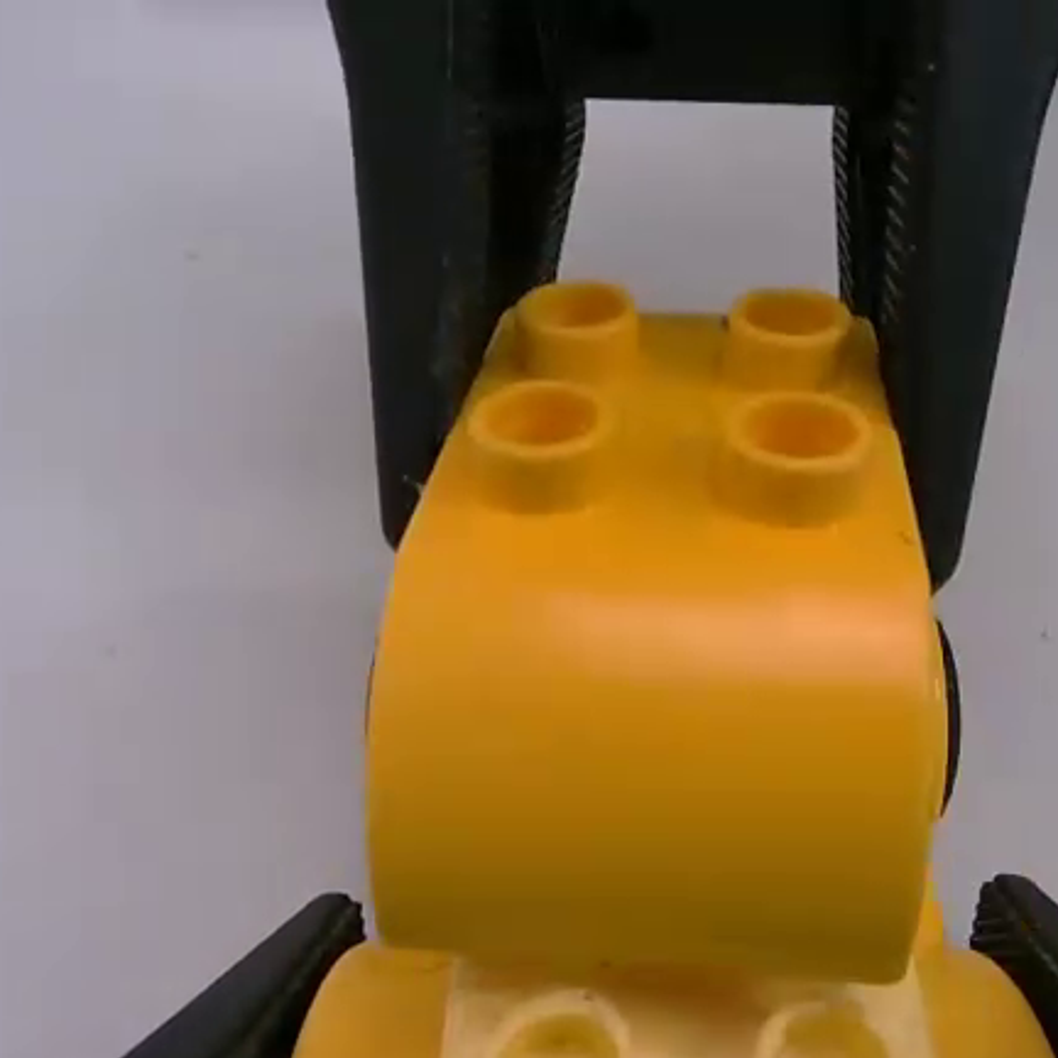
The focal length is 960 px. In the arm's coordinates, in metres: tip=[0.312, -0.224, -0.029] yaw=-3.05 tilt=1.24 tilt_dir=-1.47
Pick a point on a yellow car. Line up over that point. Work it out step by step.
Yellow car: pixel (655, 794)
Spot straight below the gripper: (655, 943)
Error right in the image ≈ 0.001 m
Error up in the image ≈ -0.011 m, ignoring height (the point only appears above the landing spot because of the viewpoint)
Image right, in the arm's axes = (cos(yaw), sin(yaw)) = (cos(-3.05), sin(-3.05)) = (-0.996, -0.091)
Image up, in the arm's axes = (-sin(yaw), cos(yaw)) = (0.091, -0.996)
Move = error right · image right + error up · image up = 0.001 · (-0.996, -0.091) + (-0.011) · (0.091, -0.996) = (-0.002, 0.011) m
New position = tip + move = (0.312, -0.224) + (-0.002, 0.011) = (0.310, -0.213) m
Distance to move = √((-0.002)² + 0.011²) = 0.011 m
Already lined up (within 0.02 m)? 0.011 < 0.02, so yes
